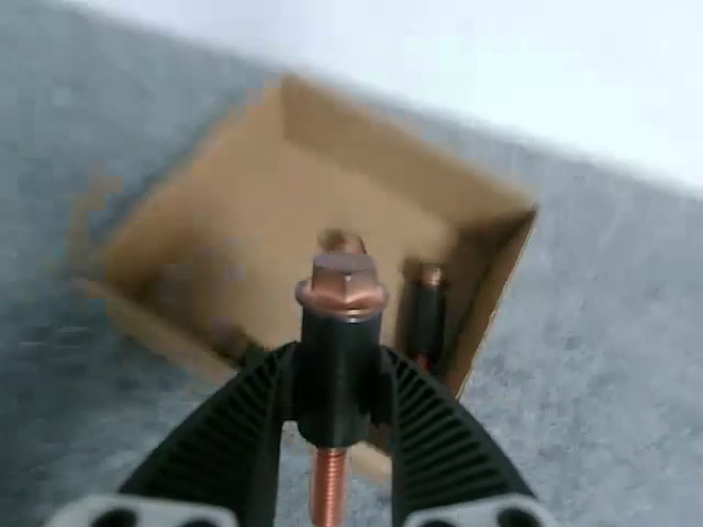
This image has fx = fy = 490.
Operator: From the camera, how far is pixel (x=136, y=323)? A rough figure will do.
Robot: 21 cm
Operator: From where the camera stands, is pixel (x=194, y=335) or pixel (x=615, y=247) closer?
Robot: pixel (x=194, y=335)
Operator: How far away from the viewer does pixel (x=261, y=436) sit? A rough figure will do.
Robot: 9 cm
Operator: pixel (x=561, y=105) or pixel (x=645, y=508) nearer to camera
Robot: pixel (x=645, y=508)
